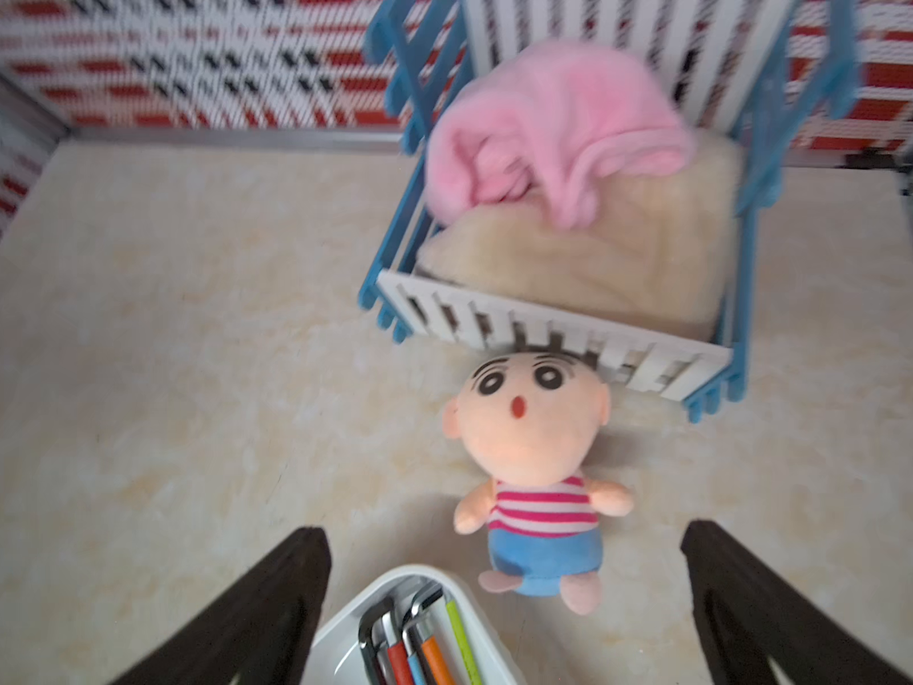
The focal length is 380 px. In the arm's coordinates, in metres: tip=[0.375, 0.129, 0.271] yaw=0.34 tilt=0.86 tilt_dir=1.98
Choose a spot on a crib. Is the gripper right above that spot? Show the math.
Crib: at (554, 341)
Going straight down, the gripper lands at: (517, 527)
Offset right in the picture ≈ 0.032 m
Offset up in the picture ≈ 0.133 m
Picture right, in the arm's axes = (cos(yaw), sin(yaw)) = (cos(0.34), sin(0.34)) = (0.943, 0.333)
Picture up, in the arm's axes = (-sin(yaw), cos(yaw)) = (-0.333, 0.943)
Move = offset right * picture right + offset up * picture up = 0.032 * (0.943, 0.333) + 0.133 * (-0.333, 0.943) = (-0.014, 0.136) m
Target = tip + move = (0.375, 0.129) + (-0.014, 0.136) = (0.361, 0.265) m
Length of the move = sqrt((-0.014)^2 + 0.136^2) = 0.137 m
Lined up (within 0.02 m)? 0.137 >= 0.02, so no
